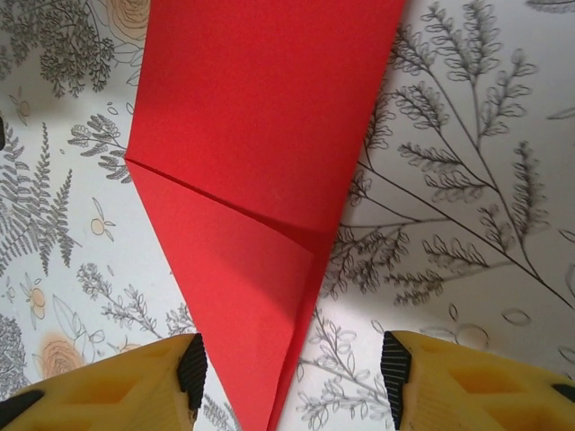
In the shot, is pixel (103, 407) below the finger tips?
yes
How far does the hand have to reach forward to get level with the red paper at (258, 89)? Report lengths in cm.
5.8
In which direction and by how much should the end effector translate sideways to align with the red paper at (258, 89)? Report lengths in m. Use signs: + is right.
-0.012
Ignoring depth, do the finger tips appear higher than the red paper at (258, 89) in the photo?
no
